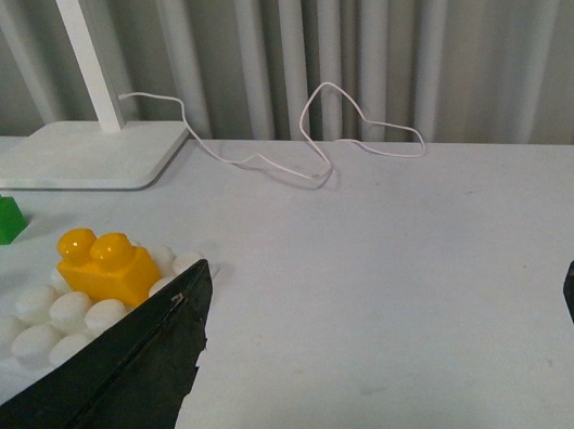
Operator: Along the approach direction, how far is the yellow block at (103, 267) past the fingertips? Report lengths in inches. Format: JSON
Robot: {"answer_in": 6.1}
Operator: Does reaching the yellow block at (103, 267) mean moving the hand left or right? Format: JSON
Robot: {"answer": "left"}
